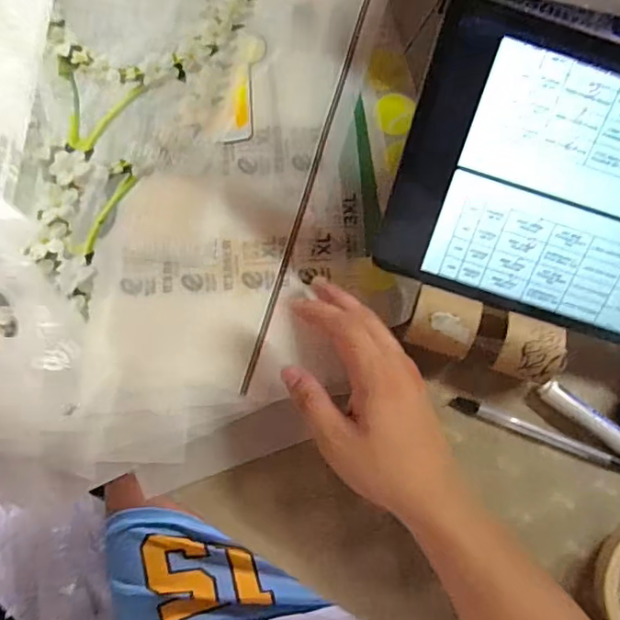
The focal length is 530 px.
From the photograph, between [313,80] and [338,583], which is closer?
[338,583]

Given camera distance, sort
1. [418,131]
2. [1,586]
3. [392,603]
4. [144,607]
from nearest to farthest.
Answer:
[418,131], [392,603], [144,607], [1,586]

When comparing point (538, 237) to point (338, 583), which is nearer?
point (538, 237)

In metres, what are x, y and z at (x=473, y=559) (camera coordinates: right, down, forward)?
(0.092, 0.138, 0.283)

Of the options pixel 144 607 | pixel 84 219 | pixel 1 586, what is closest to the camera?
pixel 84 219

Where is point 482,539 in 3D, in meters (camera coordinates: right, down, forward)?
(0.097, 0.127, 0.283)

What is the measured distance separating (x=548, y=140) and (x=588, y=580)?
11.22 inches

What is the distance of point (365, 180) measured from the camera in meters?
0.40

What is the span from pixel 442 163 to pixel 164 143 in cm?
21.1

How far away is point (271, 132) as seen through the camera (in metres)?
0.41

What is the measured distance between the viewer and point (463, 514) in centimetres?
29.3

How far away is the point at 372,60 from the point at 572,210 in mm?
209

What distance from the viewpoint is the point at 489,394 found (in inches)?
14.50

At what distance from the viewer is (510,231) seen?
0.32 metres

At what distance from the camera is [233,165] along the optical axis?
40.7 cm

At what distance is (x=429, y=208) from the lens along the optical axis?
32.6cm

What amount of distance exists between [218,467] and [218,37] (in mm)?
318

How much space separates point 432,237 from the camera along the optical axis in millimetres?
335

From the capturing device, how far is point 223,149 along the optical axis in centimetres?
40.8

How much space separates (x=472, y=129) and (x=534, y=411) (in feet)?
0.65

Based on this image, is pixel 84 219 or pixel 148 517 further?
pixel 148 517

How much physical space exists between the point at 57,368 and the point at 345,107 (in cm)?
27.2

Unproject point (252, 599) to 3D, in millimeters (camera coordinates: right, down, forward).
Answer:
(-52, 284, 532)
